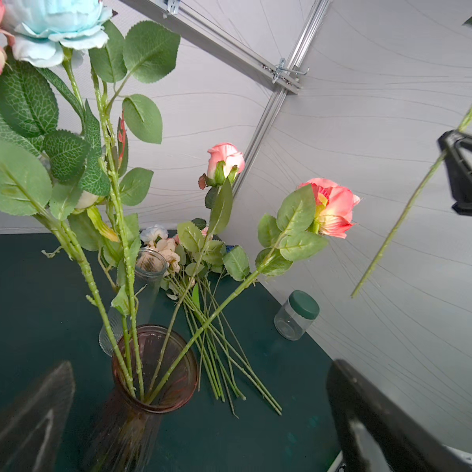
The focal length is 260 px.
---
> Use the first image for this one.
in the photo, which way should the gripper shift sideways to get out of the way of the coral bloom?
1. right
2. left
2
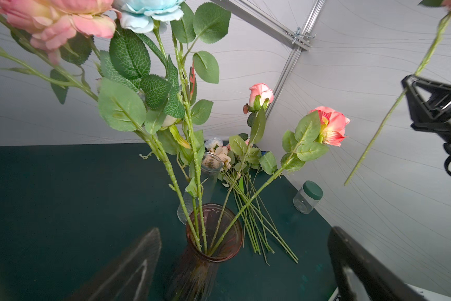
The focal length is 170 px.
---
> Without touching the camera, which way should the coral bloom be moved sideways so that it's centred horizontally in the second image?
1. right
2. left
2
